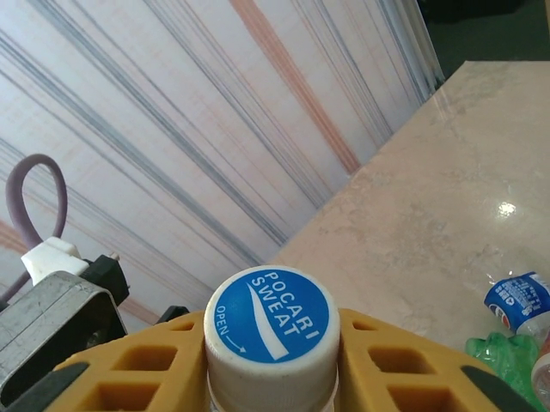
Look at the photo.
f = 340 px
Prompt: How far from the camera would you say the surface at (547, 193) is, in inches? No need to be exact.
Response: 17 inches

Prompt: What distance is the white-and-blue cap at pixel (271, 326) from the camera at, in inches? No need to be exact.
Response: 3 inches

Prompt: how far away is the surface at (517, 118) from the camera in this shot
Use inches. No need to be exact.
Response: 21 inches

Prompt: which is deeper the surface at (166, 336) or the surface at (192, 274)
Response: the surface at (192, 274)

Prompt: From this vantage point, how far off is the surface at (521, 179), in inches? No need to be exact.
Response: 18 inches

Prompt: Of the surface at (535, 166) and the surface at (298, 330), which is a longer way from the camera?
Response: the surface at (535, 166)

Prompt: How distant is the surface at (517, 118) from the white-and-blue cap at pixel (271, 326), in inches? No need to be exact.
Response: 24 inches

